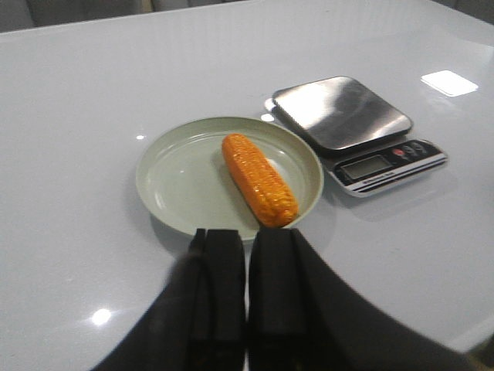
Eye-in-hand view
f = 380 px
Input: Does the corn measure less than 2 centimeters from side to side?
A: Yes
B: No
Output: B
